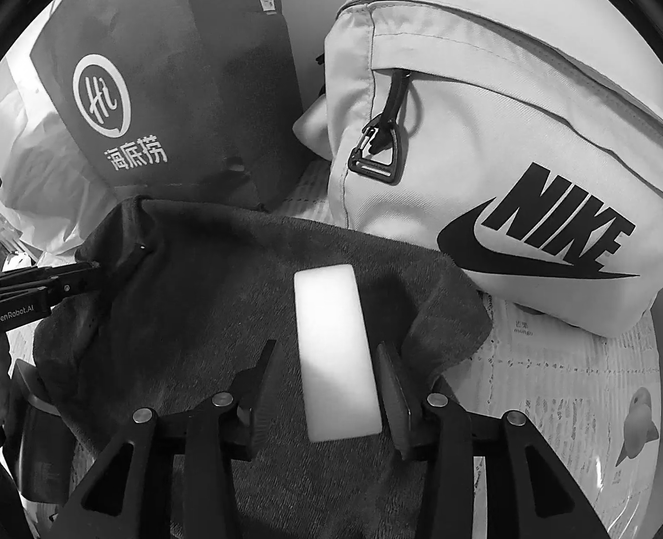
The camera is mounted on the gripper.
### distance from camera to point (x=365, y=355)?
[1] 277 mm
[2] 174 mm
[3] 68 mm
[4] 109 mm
4

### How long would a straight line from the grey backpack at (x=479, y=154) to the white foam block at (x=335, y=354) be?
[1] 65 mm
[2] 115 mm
2

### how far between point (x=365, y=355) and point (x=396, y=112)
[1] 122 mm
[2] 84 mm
1

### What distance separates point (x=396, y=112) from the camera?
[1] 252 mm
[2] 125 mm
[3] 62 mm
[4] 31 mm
2

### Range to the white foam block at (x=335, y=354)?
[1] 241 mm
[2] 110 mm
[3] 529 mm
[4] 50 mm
2

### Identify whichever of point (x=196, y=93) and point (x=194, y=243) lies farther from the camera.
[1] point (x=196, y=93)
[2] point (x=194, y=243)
2

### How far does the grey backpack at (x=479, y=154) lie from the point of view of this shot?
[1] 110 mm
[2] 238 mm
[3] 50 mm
1

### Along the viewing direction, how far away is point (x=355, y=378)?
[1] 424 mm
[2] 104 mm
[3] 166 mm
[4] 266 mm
2

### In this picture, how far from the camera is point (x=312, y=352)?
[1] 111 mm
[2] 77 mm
1

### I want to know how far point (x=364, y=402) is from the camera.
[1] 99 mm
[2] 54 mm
1

